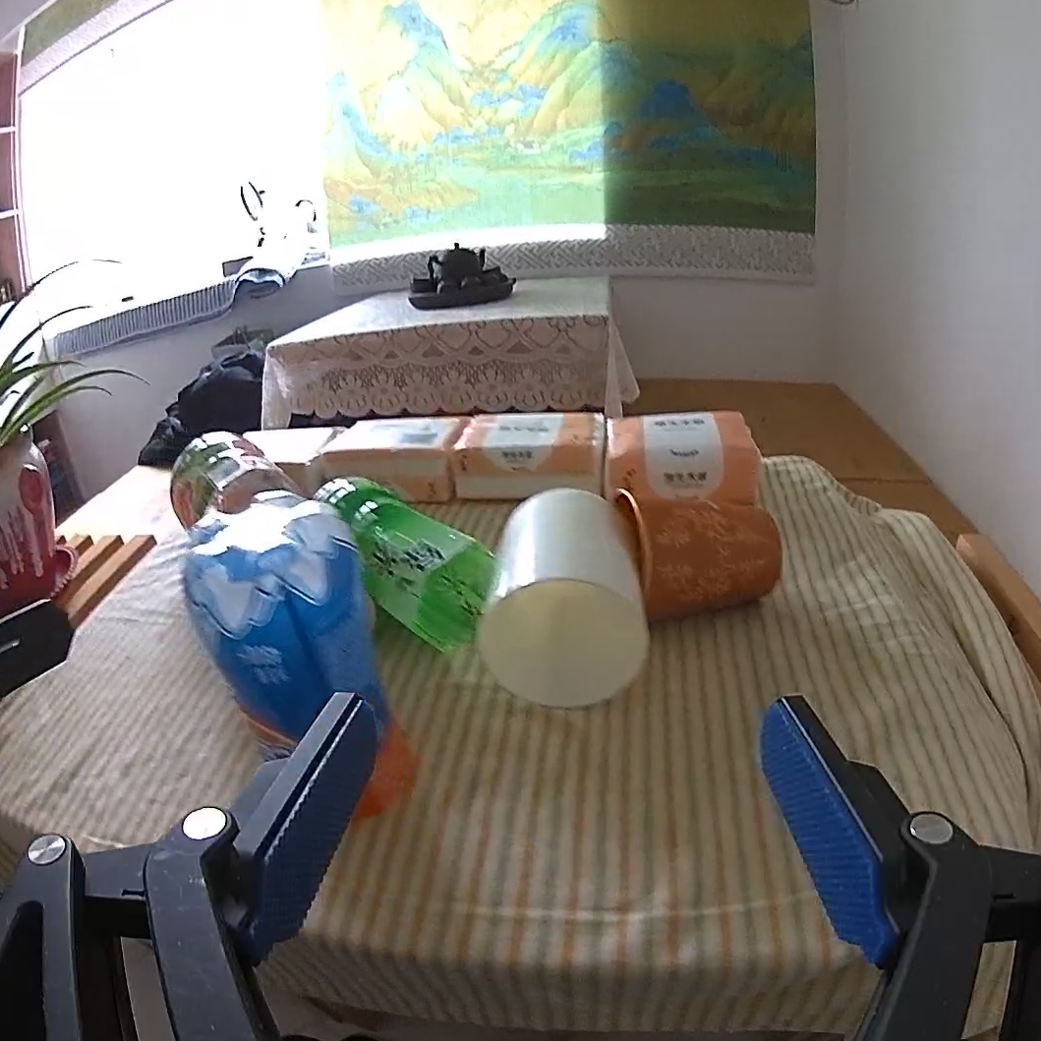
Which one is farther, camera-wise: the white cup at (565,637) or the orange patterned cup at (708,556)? The orange patterned cup
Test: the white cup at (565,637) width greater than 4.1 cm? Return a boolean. True
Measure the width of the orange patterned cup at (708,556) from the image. Roughly 5.8 cm
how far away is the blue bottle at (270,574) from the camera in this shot Roughly 16.9 cm
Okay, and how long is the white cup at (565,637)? Roughly 10.9 cm
